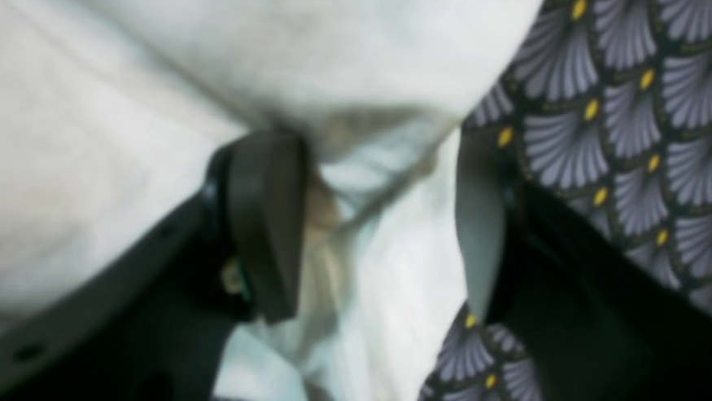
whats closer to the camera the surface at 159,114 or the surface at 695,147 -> The surface at 159,114.
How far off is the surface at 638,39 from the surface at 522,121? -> 4.3 centimeters.
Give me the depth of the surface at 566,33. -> 12.6 centimeters.
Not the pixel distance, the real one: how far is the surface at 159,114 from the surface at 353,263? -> 6.5 centimeters.
